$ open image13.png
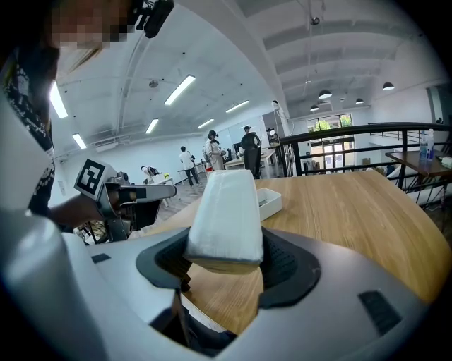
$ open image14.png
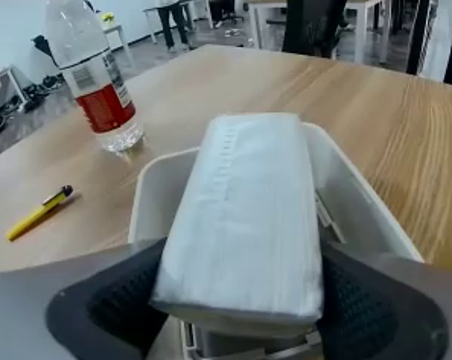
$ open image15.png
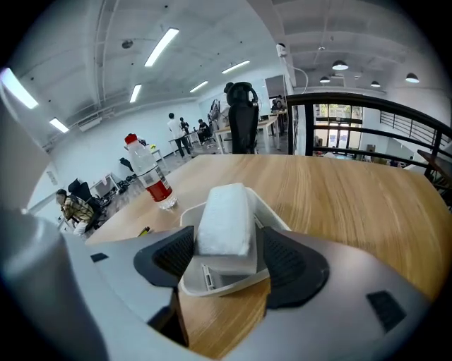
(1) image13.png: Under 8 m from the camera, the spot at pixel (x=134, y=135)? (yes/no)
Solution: Yes.
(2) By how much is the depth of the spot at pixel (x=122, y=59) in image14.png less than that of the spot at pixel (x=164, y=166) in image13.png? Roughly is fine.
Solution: 1.3 m.
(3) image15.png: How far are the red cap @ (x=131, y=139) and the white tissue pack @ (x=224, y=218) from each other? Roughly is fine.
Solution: 0.3 m.
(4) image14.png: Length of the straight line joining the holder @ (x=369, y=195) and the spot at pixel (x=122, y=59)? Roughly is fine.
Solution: 4.5 m.
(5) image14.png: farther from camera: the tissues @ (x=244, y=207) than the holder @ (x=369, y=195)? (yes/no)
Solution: No.
